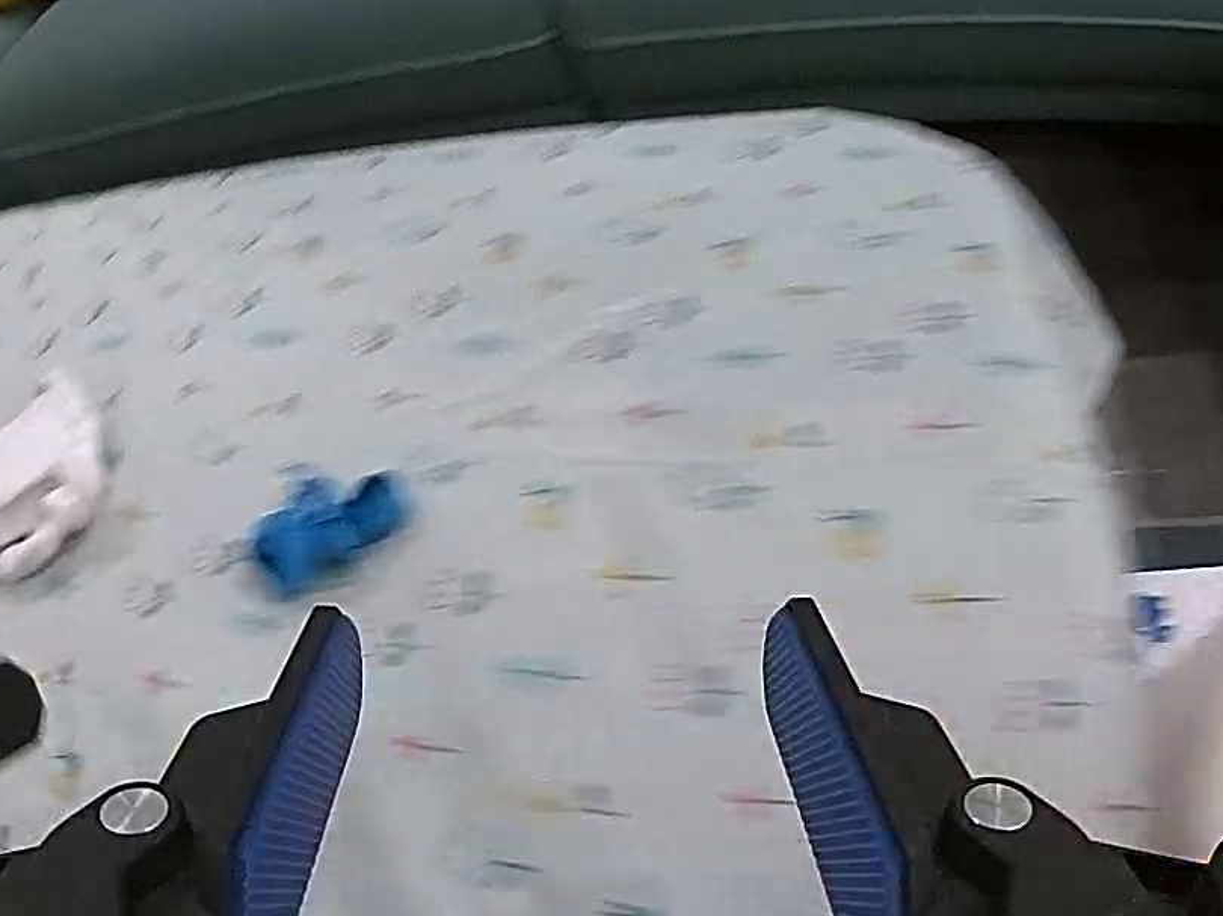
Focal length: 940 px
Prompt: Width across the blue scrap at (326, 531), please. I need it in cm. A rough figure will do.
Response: 4 centimetres

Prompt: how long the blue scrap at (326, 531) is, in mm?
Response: 55 millimetres

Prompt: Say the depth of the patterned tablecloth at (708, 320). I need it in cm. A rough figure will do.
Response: 34 centimetres

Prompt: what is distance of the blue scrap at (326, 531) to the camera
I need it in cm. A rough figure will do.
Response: 29 centimetres

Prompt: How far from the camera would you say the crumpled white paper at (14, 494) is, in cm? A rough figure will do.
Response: 32 centimetres

